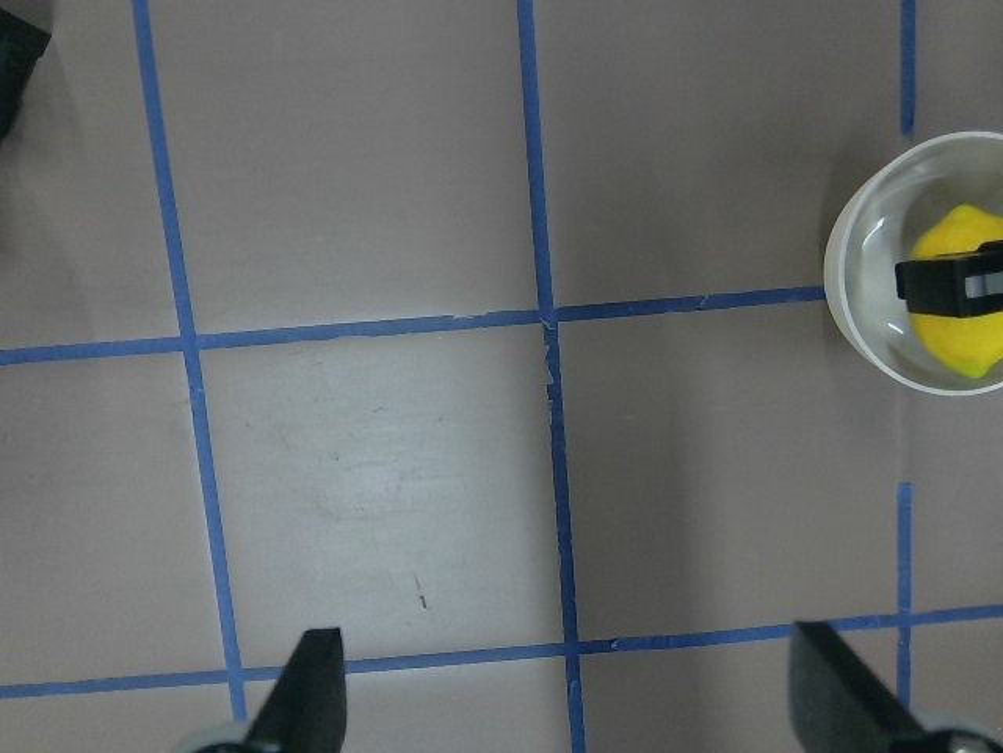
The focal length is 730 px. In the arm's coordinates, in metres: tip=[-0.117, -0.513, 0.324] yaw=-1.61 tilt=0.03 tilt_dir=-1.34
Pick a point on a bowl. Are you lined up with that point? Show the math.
Bowl: pixel (948, 171)
Spot straight below the gripper: (513, 413)
Gap right in the image ≈ 0.277 m
Gap up in the image ≈ 0.151 m
Image right, in the arm's axes = (cos(yaw), sin(yaw)) = (cos(-1.61), sin(-1.61)) = (-0.039, -0.999)
Image up, in the arm's axes = (-sin(yaw), cos(yaw)) = (0.999, -0.039)
Move = gap right * image right + gap up * image up = 0.277 * (-0.039, -0.999) + 0.151 * (0.999, -0.039) = (0.140, -0.283) m
New position = tip + move = (-0.117, -0.513) + (0.140, -0.283) = (0.023, -0.796) m
Distance to move = sqrt(0.140^2 + (-0.283)^2) = 0.316 m
Lined up (within 0.02 m)? 0.316 >= 0.02, so no
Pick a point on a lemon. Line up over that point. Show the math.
Lemon: pixel (966, 345)
Spot straight below the gripper: (513, 413)
Gap right in the image ≈ 0.268 m
Gap up in the image ≈ 0.044 m
Image right, in the arm's axes = (cos(yaw), sin(yaw)) = (cos(-1.61), sin(-1.61)) = (-0.039, -0.999)
Image up, in the arm's axes = (-sin(yaw), cos(yaw)) = (0.999, -0.039)
Move = gap right * image right + gap up * image up = 0.268 * (-0.039, -0.999) + 0.044 * (0.999, -0.039) = (0.034, -0.269) m
New position = tip + move = (-0.117, -0.513) + (0.034, -0.269) = (-0.083, -0.782) m
Distance to move = sqrt(0.034^2 + (-0.269)^2) = 0.271 m
Lined up before the move (within 0.02 m)? 0.271 >= 0.02, so no
